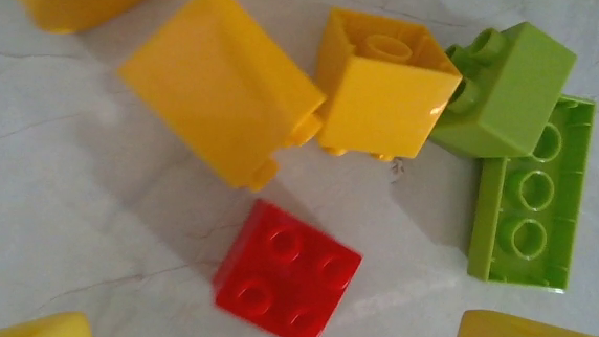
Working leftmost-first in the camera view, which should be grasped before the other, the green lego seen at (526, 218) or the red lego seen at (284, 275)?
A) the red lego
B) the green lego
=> A) the red lego
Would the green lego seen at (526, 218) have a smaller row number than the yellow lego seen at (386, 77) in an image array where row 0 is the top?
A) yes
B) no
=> B) no
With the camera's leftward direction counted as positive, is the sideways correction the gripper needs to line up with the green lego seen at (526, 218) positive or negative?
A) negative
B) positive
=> A) negative
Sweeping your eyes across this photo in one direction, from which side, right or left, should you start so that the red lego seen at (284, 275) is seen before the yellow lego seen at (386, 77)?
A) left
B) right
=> A) left
